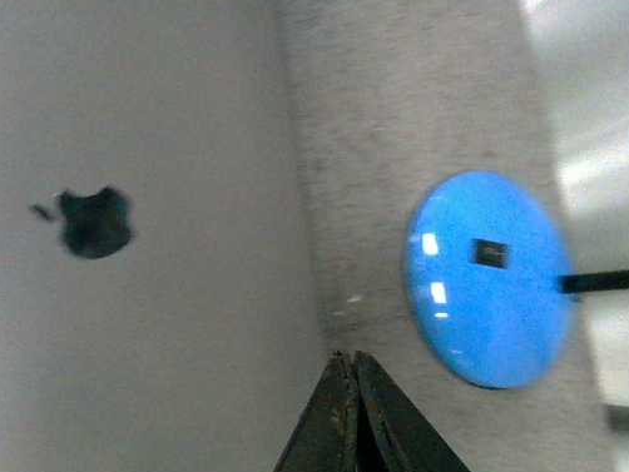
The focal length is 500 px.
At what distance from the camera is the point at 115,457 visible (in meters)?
0.187

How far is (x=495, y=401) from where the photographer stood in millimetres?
309

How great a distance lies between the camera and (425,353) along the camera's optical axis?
0.948 feet

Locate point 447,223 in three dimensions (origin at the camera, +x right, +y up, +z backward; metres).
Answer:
(0.079, 0.007, -0.299)

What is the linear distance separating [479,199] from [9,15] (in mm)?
265

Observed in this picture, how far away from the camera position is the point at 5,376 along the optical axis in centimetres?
17.6

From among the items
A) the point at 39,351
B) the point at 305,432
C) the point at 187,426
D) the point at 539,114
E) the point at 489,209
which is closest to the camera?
the point at 305,432

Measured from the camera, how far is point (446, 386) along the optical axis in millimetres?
292

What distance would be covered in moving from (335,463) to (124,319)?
156 mm

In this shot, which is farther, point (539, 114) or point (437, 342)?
point (539, 114)

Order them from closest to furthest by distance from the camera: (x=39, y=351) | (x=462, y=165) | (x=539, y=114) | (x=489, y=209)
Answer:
(x=39, y=351) < (x=489, y=209) < (x=462, y=165) < (x=539, y=114)

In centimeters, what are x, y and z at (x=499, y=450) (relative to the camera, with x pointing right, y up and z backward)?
(11.3, -13.1, -30.2)

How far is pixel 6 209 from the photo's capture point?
188 millimetres

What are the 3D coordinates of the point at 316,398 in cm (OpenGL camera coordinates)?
(0.0, -2.7, -8.2)

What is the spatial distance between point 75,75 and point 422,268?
0.660ft

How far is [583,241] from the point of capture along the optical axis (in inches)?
15.40

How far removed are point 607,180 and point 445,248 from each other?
16.1 centimetres

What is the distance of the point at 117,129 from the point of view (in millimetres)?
218

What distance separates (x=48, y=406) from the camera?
180 millimetres

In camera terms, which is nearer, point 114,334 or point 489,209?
point 114,334

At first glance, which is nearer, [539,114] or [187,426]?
[187,426]

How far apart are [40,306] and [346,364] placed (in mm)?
143

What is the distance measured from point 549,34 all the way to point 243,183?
0.315 meters
